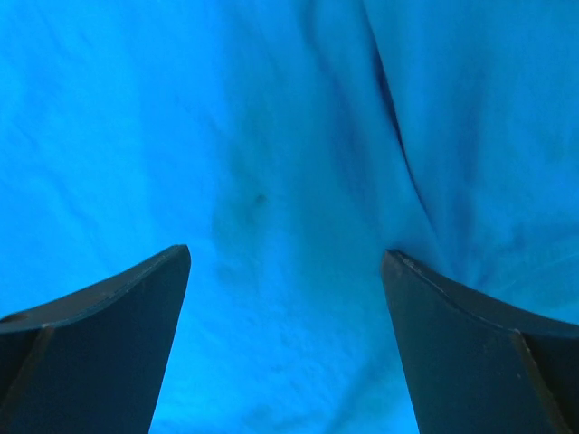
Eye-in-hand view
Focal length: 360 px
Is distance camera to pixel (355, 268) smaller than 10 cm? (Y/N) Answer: N
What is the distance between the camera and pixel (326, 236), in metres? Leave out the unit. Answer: 0.157
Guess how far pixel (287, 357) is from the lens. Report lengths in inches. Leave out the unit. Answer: 7.1
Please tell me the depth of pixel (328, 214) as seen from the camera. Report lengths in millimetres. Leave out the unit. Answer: 154
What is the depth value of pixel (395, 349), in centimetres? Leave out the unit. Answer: 15.9
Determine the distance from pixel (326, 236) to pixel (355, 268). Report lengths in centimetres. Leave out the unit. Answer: 1.9
